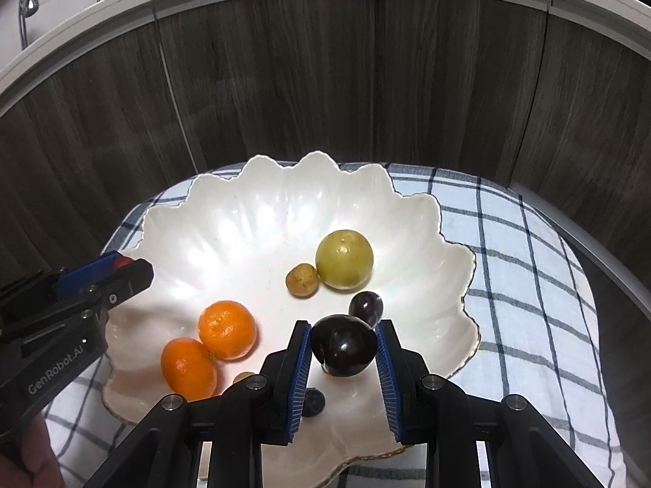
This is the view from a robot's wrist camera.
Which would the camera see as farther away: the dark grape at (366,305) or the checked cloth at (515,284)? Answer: checked cloth
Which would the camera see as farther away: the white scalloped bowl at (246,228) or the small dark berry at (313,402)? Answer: white scalloped bowl
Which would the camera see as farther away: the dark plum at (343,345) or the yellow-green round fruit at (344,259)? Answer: yellow-green round fruit
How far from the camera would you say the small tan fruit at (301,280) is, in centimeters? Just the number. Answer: 21.9
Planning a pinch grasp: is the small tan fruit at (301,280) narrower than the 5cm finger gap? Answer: Yes
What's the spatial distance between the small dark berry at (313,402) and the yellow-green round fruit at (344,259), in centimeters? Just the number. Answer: 10.5
